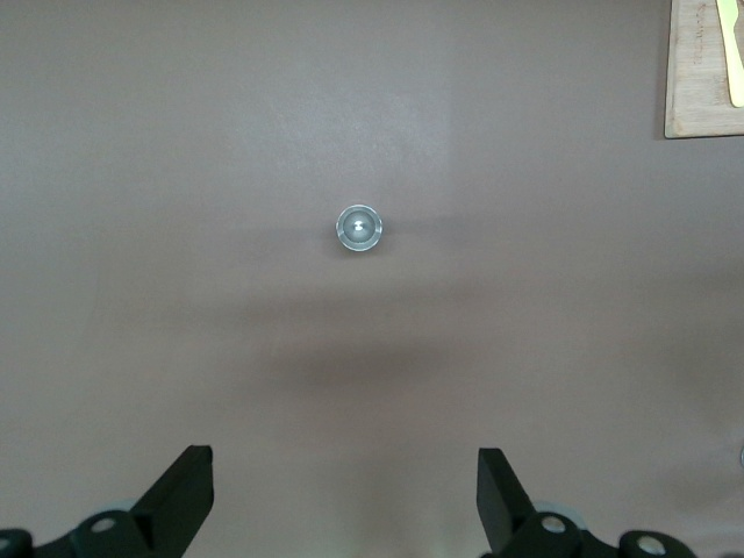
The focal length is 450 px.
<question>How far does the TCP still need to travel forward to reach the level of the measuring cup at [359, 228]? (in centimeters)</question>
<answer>About 34.1 cm.</answer>
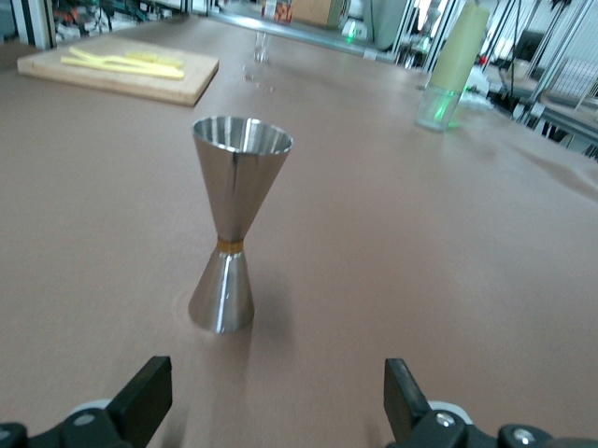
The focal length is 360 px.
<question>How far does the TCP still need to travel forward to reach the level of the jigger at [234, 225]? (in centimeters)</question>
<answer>About 2.6 cm.</answer>
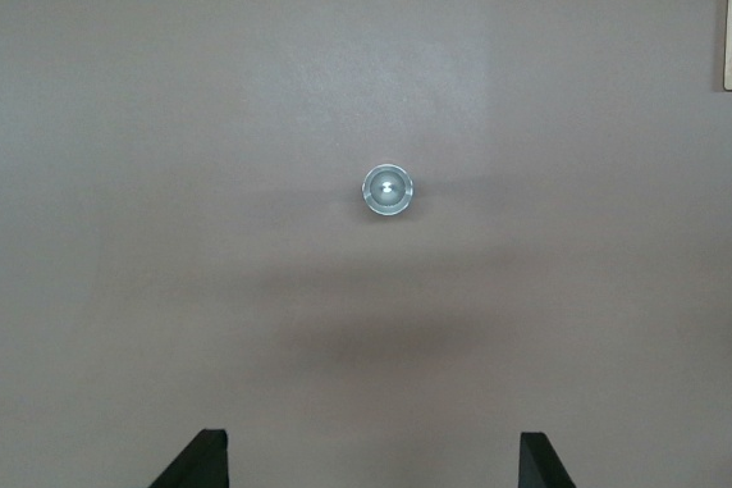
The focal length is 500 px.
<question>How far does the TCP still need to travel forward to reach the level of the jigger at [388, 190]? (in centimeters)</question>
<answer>About 34.0 cm.</answer>
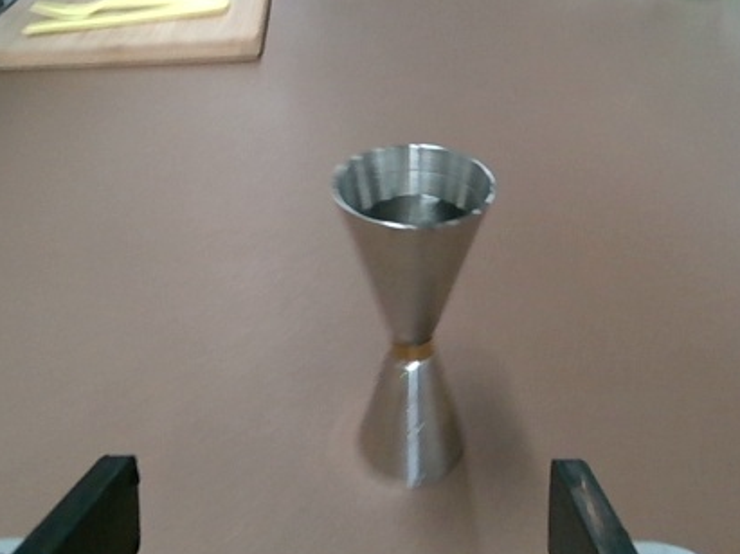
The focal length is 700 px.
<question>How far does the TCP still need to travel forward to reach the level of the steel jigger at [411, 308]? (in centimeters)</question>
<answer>About 5.8 cm.</answer>
